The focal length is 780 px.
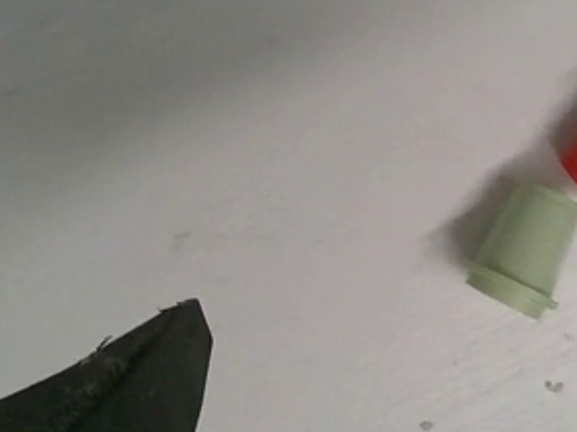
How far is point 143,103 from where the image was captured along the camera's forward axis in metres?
0.30

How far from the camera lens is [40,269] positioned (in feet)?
1.02

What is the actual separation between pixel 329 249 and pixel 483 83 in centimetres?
8.6

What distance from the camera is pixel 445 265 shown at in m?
0.30

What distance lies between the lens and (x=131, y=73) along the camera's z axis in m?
0.29

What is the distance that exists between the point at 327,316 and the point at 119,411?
0.20 metres

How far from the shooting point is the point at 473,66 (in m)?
0.28

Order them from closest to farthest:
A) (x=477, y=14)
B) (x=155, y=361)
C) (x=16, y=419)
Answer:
(x=16, y=419)
(x=155, y=361)
(x=477, y=14)

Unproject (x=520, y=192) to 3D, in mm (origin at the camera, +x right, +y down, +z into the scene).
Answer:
(86, -9, 278)

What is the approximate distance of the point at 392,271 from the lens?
0.30 metres

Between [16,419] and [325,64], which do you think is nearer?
[16,419]

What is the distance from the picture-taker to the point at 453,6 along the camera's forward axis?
280 mm

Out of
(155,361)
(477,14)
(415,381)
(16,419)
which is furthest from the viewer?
(415,381)

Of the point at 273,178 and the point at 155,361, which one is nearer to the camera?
the point at 155,361

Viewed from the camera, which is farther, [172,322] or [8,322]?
[8,322]

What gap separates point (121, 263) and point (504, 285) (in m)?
0.14

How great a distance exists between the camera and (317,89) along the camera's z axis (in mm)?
289

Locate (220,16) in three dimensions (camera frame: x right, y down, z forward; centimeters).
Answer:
(-2.5, -7.4, 28.8)

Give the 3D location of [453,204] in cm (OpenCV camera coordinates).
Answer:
(6.3, -0.5, 29.2)

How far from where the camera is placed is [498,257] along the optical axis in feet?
0.89

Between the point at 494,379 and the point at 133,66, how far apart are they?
185mm

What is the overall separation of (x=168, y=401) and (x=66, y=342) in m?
0.20

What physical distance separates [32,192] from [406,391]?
0.16 metres
